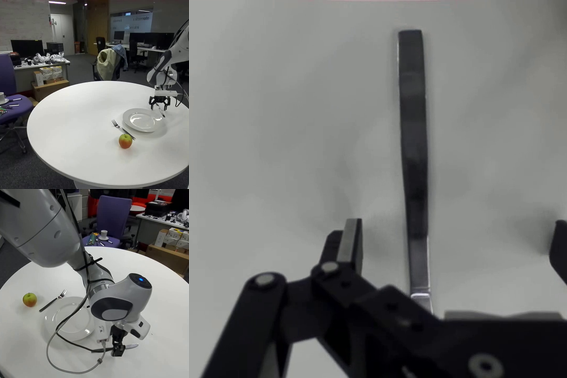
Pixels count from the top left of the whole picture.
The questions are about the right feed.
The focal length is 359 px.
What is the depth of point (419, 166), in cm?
15.4
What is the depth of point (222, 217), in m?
0.162
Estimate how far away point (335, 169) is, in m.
0.156
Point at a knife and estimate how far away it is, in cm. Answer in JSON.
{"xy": [413, 130], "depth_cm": 15.0}
